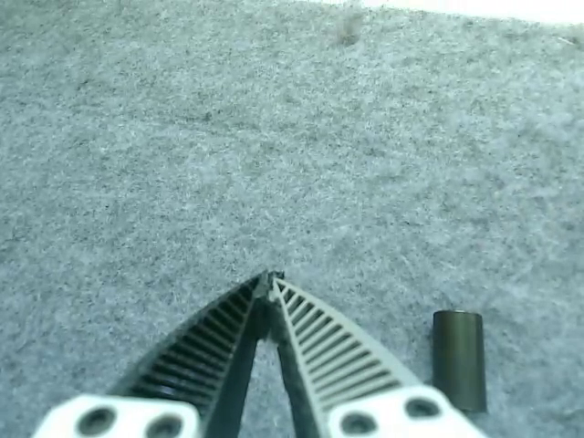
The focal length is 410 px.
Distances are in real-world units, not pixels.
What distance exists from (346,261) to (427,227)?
0.129ft

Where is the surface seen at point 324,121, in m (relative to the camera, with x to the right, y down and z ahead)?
(0.017, -0.050, 0.215)

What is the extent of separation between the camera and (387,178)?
19.6 cm

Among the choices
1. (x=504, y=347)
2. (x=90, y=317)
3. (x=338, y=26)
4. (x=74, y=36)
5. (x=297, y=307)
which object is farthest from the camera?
(x=74, y=36)

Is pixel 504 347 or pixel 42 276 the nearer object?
pixel 504 347

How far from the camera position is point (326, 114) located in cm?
21.7

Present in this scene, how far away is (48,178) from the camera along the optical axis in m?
0.225

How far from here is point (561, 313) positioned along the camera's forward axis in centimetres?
16.2

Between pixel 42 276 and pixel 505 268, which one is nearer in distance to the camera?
pixel 505 268

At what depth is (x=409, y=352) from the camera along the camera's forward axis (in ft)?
0.536

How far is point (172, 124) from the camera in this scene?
229mm

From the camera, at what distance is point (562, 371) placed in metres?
0.153

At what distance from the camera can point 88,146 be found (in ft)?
0.758

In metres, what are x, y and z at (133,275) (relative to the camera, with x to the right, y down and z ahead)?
(-0.074, 0.027, 0.194)

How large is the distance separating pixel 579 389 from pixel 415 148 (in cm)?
11.8

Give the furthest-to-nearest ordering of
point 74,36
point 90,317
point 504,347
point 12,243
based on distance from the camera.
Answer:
point 74,36, point 12,243, point 90,317, point 504,347

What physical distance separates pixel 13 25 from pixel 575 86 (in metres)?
0.354

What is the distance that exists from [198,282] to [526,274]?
0.460ft

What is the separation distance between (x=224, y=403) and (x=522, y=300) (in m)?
0.133

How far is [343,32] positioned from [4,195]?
21.0 cm

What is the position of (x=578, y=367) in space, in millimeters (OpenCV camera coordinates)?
(107, 56, 153)

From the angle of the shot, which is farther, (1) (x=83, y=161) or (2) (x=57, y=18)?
(2) (x=57, y=18)

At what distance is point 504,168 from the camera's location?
19.1 cm
